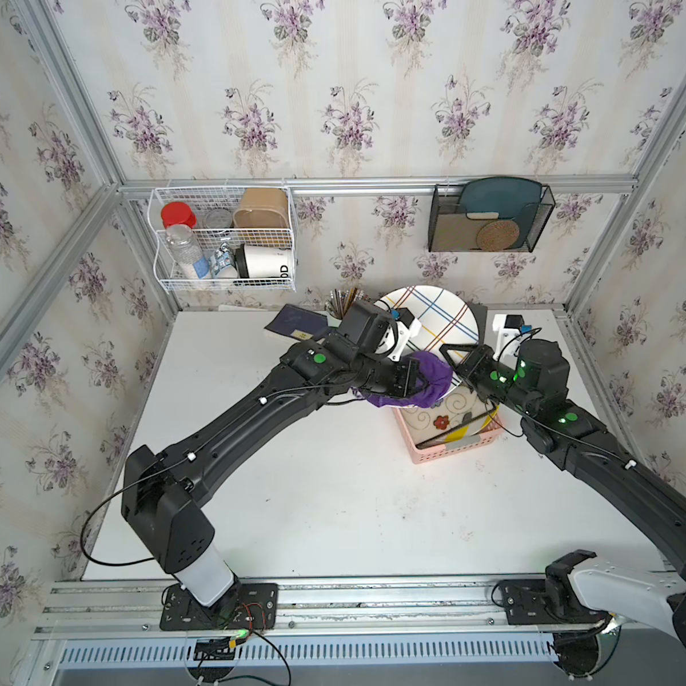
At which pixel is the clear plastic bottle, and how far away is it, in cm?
(179, 237), 86.8 cm
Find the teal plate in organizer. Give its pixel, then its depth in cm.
(518, 200), 96.4 cm
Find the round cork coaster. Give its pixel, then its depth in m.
(495, 235), 0.987 m
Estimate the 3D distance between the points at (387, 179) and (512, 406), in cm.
61.8
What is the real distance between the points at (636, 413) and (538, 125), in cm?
71.0
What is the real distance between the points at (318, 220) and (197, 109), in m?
0.353
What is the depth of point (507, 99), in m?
0.858
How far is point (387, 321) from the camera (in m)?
0.587
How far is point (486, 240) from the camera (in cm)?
100.2
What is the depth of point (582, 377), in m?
1.074
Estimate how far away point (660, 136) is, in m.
0.882
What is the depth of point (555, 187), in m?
0.964
